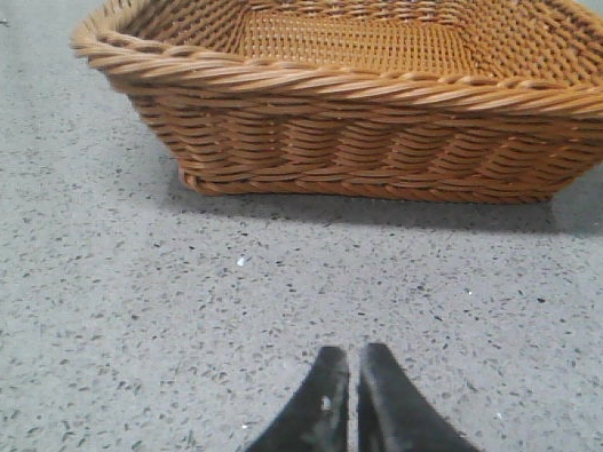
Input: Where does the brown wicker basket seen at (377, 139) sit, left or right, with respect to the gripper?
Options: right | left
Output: right
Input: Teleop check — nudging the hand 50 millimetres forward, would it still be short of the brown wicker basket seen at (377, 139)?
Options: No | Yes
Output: Yes
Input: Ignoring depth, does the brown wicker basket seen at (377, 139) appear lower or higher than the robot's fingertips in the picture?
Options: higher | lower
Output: higher
